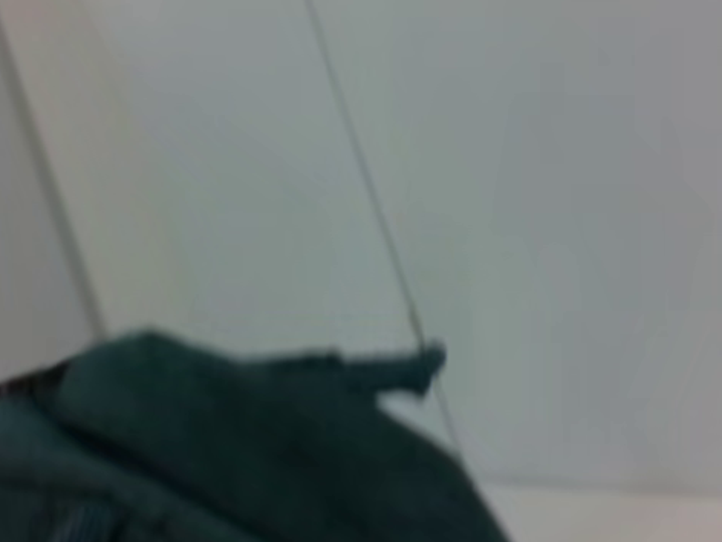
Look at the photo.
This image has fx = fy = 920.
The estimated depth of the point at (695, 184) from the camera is 538 mm.
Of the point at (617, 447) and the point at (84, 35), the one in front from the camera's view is the point at (617, 447).
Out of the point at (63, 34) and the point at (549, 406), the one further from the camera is the point at (63, 34).
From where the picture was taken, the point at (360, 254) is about 807 mm away.
